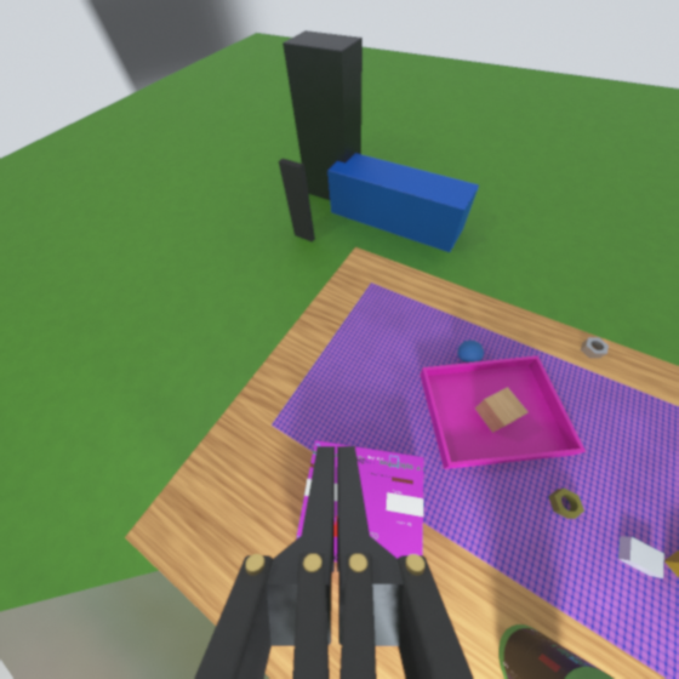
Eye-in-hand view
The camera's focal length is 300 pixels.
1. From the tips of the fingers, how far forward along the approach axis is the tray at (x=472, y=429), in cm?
roughly 29.9 cm
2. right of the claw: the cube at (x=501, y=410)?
yes
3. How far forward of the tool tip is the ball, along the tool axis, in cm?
roughly 36.2 cm
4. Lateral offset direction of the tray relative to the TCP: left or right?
right
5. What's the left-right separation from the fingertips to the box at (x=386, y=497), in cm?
6.3 cm right
